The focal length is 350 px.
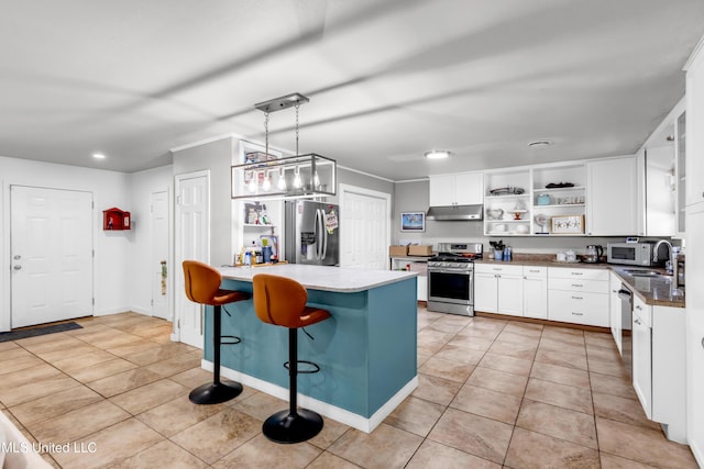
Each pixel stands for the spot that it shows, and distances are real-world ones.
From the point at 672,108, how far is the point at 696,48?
4.04ft

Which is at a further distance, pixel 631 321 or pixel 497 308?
pixel 497 308

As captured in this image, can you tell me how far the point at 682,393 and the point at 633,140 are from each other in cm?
300

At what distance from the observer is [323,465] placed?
6.66 feet

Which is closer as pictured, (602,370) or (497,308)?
(602,370)

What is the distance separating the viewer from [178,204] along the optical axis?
427cm

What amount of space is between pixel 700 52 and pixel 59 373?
18.2 ft

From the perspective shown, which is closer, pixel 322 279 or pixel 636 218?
pixel 322 279

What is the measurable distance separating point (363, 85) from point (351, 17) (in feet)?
2.61

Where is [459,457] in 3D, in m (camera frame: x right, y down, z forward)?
(0.65, 1.36, 2.11)

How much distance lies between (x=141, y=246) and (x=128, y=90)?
3973mm

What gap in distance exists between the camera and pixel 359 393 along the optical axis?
7.95 feet

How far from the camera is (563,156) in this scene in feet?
16.0

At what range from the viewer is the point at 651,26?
186 centimetres

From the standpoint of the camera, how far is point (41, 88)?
2.58 meters

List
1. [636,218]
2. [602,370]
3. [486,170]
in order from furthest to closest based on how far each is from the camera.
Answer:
[486,170] → [636,218] → [602,370]

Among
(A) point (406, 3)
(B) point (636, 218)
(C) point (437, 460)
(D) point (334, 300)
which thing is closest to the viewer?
(A) point (406, 3)

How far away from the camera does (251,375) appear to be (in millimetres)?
3080

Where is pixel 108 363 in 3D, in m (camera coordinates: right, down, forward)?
(-2.55, 1.35, 3.63)

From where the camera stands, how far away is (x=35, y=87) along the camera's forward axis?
8.40 feet

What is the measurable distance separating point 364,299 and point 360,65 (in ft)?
5.09

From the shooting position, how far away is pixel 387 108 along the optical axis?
9.84ft

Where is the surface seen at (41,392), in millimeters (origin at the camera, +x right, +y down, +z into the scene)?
(-2651, 1351, 2961)
